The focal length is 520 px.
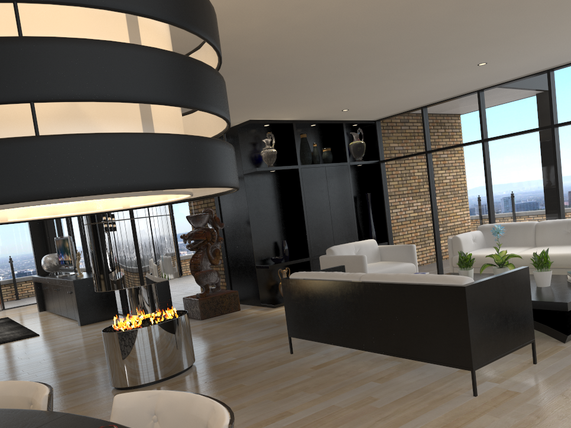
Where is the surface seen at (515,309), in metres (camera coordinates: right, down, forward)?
(1.66, 0.69, 3.72)

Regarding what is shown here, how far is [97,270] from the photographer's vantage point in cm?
448

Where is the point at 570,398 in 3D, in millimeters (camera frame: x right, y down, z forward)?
(1783, 1150, 3166)

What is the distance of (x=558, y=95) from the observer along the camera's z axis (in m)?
6.73

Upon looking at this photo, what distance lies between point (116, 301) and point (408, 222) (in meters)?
5.04

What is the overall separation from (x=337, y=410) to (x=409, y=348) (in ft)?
2.46

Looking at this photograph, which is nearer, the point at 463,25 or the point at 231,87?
the point at 463,25

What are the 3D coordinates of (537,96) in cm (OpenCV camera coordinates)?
(327, -152, 694)

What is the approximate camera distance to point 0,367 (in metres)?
5.97

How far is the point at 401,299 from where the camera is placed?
3.81m

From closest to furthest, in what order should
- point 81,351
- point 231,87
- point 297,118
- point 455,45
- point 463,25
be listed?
point 463,25, point 455,45, point 231,87, point 81,351, point 297,118

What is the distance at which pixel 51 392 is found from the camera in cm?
197

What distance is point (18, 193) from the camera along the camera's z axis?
527 millimetres

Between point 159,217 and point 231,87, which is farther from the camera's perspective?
point 231,87

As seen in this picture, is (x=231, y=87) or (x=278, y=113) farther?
(x=278, y=113)

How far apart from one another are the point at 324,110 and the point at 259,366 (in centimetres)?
413

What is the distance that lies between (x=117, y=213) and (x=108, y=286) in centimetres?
63

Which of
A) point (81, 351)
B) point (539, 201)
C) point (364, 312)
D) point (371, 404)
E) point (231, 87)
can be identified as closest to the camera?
point (371, 404)

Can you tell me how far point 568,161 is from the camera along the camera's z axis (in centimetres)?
668

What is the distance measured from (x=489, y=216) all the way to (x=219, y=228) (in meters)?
3.96

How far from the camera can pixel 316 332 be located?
4.63 meters

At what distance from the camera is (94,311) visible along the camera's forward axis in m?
8.26

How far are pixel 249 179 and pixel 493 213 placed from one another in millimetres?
3592
